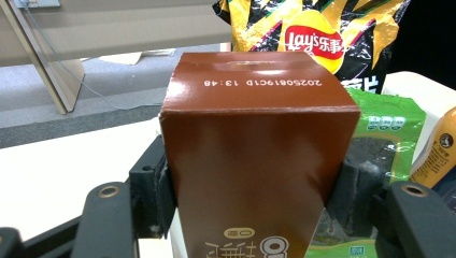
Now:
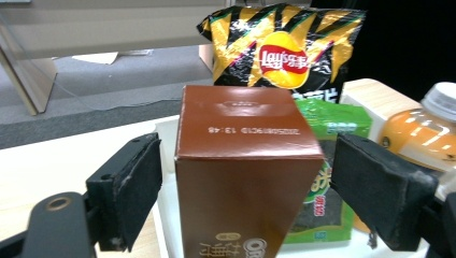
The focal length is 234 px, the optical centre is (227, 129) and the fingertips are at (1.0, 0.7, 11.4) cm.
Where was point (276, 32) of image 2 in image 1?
[306, 11]
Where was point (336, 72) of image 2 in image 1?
[377, 57]
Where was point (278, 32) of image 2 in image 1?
[307, 11]
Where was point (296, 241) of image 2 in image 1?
[327, 255]
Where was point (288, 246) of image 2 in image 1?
out of view
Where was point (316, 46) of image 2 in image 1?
[353, 27]
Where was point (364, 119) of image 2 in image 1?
[414, 113]
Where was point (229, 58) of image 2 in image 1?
[250, 42]
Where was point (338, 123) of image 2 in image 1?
[381, 116]
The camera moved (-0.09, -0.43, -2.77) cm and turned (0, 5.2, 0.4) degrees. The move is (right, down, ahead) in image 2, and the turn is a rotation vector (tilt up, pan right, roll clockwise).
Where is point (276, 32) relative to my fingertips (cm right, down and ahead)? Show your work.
Same point in image 1: (306, 11)
Lens distortion: small
Without the rotation = (306, 11) rotated by (0, -5.2, -0.4) degrees = (282, 14)
Disparity in y = 14 - 32 = -18 px
Pixels from centre = 14 - 129 = -115 px
Depth = (focal length * move down - pixels from centre * move ahead) / disparity = (234 * (-0.43) - (-115) * (-2.77)) / (-18) = (-100.62 - 318.55) / (-18) = -419.17 / (-18) = 23.3 cm
Right of the camera = (x - centre x) * depth / focal length = (276 - 227) * 23.3 / 234 = 4.9 cm
Down from the camera = (y - centre y) * depth / focal length = (32 - 129) * 23.3 / 234 = -9.7 cm
From the fingertips = (right, down, depth) - fingertips = (4.9, -9.7, 23.3) - (1.0, 0.7, 11.4) = (3.9, -10.4, 11.9) cm
Between the fingers? no
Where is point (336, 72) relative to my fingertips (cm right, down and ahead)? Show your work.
Same point in image 1: (377, 57)
Lens distortion: small, but there's too little parallax to triangulate reliably
Depth ≈ 23.5 cm
Right of the camera = (x - centre x) * depth / focal length = (336 - 227) * 23.5 / 234 = 10.9 cm
Down from the camera = (y - centre y) * depth / focal length = (72 - 129) * 23.5 / 234 = -5.7 cm
From the fingertips = (right, down, depth) - fingertips = (10.9, -5.7, 23.5) - (1.0, 0.7, 11.4) = (9.9, -6.4, 12.1) cm
Between the fingers? no
